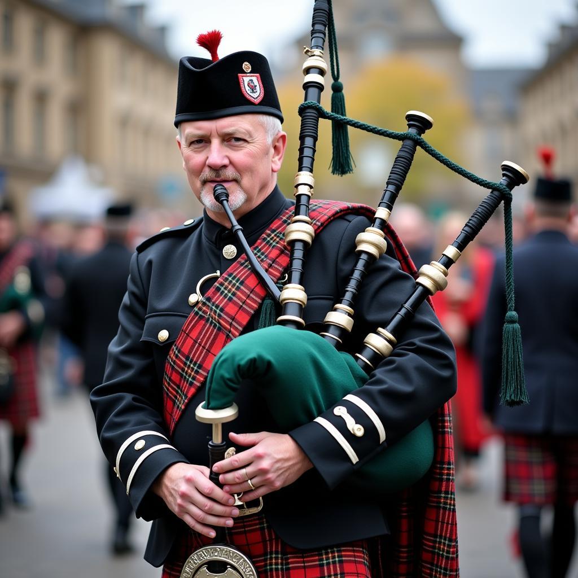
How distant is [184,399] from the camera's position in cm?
230

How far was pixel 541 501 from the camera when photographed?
4258mm

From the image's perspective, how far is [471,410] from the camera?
22.9 ft

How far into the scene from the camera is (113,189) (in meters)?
37.2

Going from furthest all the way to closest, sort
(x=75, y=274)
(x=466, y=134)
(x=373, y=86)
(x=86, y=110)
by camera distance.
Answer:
(x=466, y=134) > (x=373, y=86) > (x=86, y=110) > (x=75, y=274)

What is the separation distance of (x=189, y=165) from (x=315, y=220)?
0.38 metres

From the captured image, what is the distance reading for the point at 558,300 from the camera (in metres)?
4.27

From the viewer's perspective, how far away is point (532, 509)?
4.30 m

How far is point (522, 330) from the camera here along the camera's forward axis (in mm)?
4324

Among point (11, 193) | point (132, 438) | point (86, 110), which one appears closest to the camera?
point (132, 438)

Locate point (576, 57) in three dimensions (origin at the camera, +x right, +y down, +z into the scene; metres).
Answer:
(13.59, -10.97, 41.22)

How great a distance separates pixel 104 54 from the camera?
3703cm

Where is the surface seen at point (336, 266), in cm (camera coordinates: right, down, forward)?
(13, -6, 234)

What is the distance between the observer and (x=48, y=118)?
1341 inches

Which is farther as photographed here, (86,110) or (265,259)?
(86,110)

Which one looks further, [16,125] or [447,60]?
[447,60]

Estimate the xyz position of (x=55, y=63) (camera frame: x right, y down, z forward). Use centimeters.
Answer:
(-930, -897, 3462)

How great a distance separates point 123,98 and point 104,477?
116 ft

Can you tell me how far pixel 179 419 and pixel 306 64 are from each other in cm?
105

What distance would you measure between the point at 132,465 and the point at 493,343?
2813 mm

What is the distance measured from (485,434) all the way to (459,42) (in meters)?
51.2

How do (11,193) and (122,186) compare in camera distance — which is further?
(122,186)

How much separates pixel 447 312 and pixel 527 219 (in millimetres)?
1565
